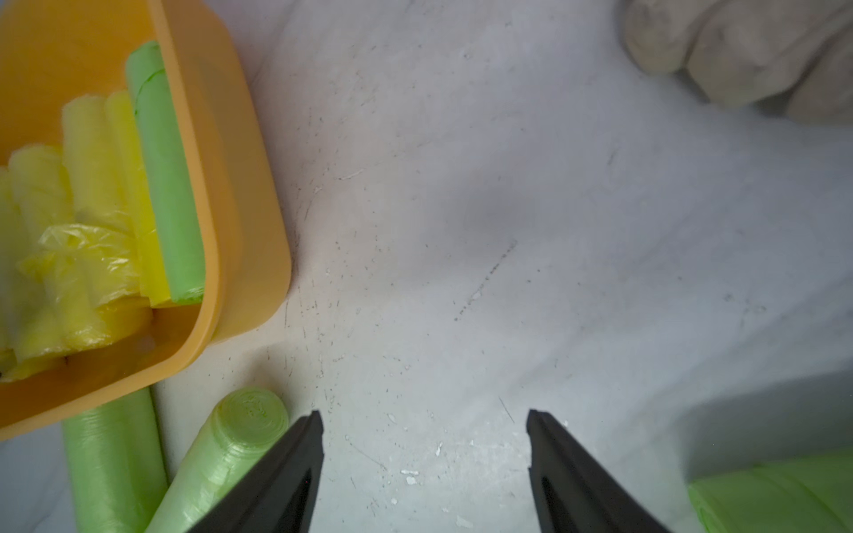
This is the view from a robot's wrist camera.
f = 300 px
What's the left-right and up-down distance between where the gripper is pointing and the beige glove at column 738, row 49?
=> right 131 mm and up 105 mm
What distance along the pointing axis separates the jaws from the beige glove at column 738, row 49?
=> approximately 86 mm
